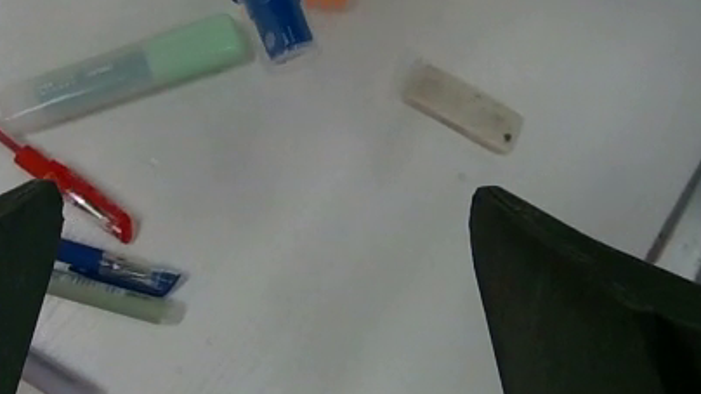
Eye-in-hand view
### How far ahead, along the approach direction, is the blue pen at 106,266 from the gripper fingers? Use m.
The blue pen at 106,266: 0.059 m.

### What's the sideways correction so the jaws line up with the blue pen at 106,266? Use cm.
Close to 7.5 cm to the left.

